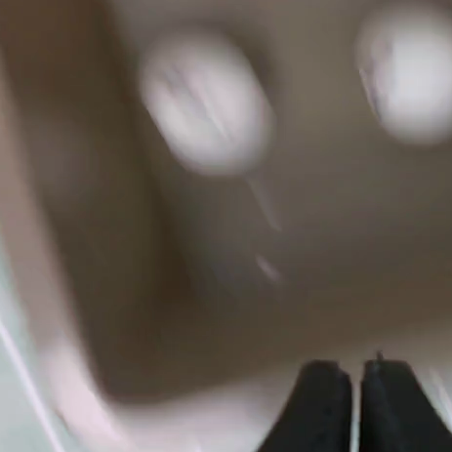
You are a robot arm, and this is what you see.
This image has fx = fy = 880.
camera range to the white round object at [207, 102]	293 mm
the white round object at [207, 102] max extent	57 mm
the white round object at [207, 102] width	38 mm
